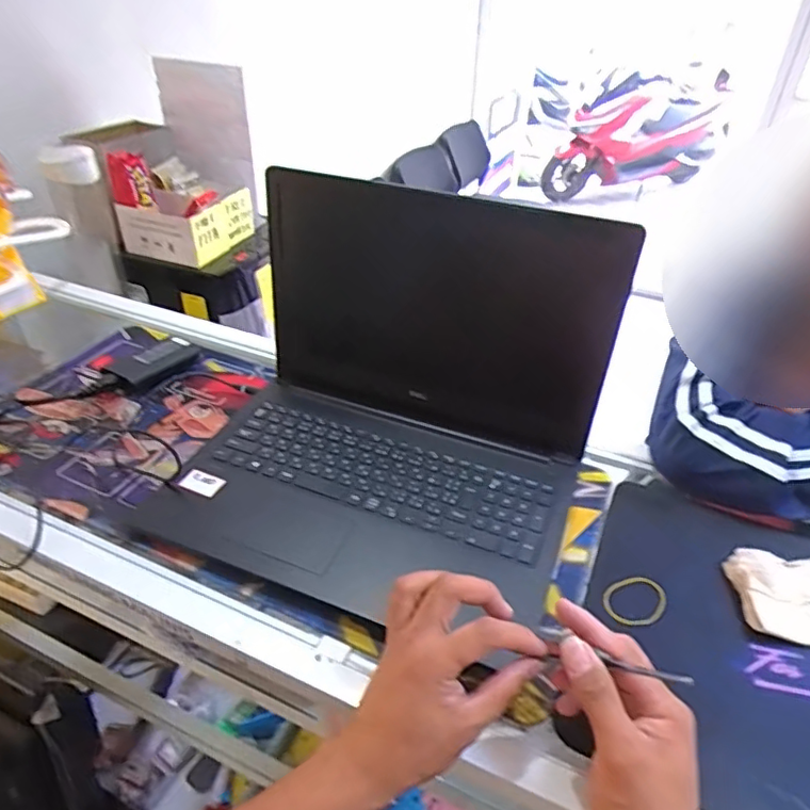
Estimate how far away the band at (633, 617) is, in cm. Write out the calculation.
Edge pixels: (601, 602), (667, 602)
Real size ≈ 5.7 cm
Size in the image = 667 − 601 = 66 px
Focal length ≈ 590 px
Distance from the camera = focal length × real size ÷ size in the image = 590 × 5.7 ÷ 66 = 51.0 cm
